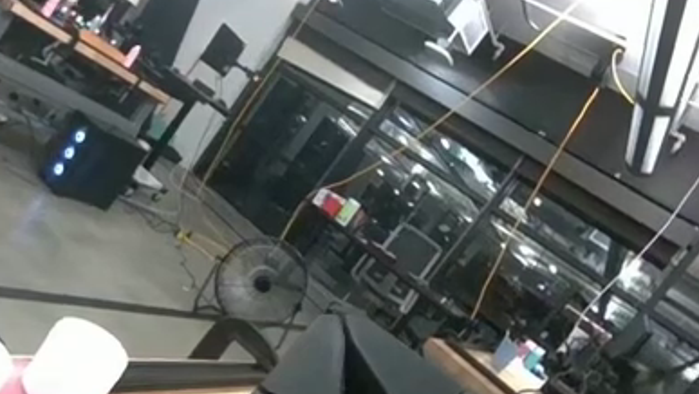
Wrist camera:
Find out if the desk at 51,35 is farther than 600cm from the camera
No.
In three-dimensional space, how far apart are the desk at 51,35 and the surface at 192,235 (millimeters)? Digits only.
1632
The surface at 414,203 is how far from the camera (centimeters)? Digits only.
450
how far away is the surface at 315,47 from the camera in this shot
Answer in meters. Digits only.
5.03
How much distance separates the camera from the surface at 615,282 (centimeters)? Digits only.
398
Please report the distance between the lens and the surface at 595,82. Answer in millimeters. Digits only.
4256
